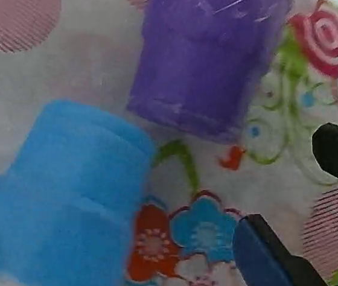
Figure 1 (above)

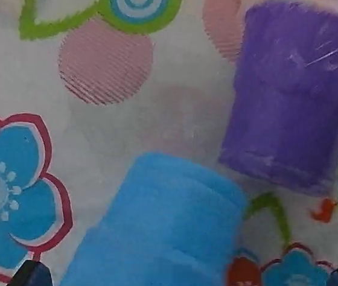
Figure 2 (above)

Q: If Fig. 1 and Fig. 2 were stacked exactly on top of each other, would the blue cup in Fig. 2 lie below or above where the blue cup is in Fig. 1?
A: below
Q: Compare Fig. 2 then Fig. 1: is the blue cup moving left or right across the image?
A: left
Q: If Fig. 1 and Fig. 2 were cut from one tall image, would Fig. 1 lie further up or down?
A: down
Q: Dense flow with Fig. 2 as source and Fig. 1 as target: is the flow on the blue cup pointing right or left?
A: left
